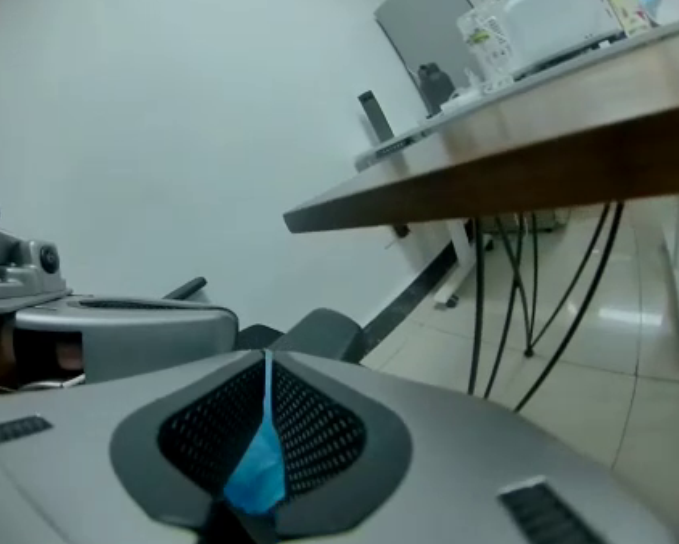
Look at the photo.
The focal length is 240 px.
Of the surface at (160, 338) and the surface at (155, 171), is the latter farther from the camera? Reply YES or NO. YES
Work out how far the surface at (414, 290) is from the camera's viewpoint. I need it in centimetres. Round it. 117 cm
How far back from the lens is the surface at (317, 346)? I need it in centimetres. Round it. 19 cm
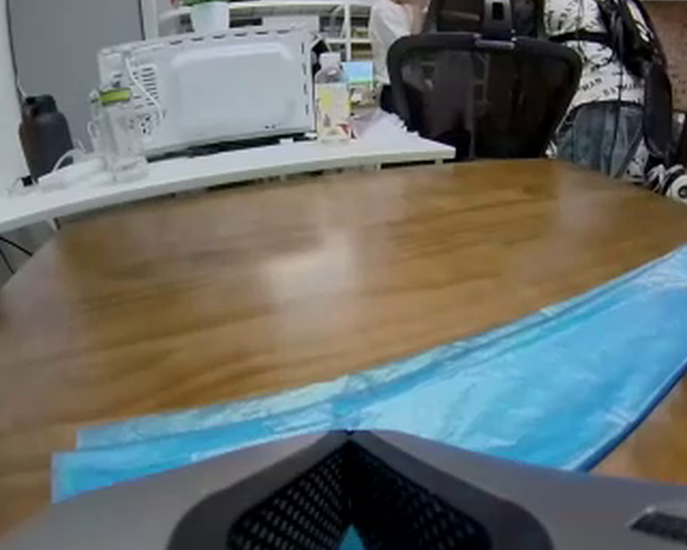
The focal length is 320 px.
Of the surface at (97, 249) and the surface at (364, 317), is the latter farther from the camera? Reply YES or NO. NO
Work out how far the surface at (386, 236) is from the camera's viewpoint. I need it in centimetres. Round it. 31 cm
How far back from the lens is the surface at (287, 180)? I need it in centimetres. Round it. 51 cm
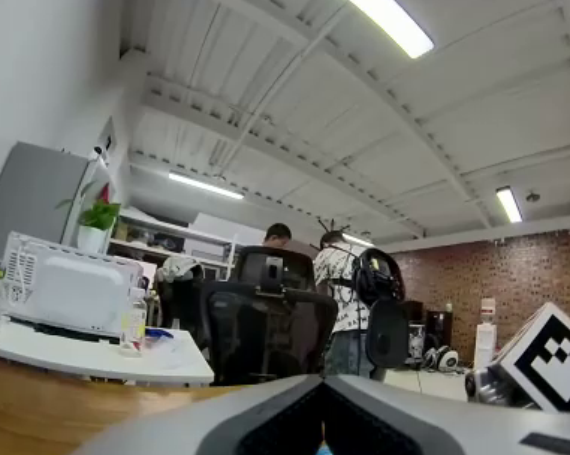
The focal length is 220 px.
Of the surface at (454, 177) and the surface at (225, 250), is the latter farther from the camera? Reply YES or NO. YES
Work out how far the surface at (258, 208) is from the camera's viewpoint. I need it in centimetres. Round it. 442 cm
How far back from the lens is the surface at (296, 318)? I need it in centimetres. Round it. 75 cm
